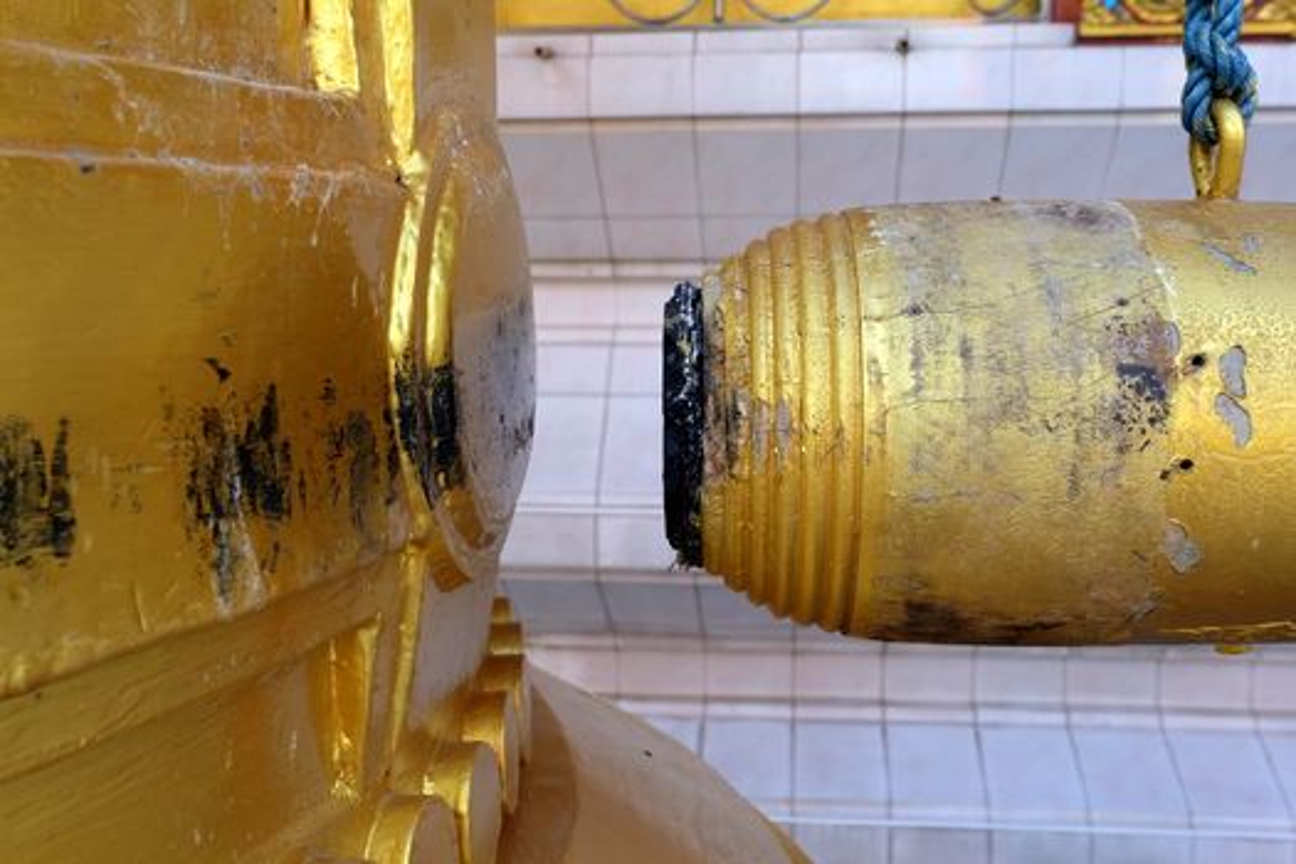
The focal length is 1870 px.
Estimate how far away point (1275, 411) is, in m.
0.915
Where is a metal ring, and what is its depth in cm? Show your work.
Location: (1220, 156)
Edge pixels: (1210, 198), (1230, 99)
Size in the image = sqrt((1230 - 1210)**2 + (198 - 99)**2) = 101 px
Physical size ~ 5.5 cm
Depth = focal length * physical size / size in the image = 1870 * 5.5 / 101 = 101.8 cm
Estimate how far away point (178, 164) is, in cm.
75.1
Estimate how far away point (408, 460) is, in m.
0.881
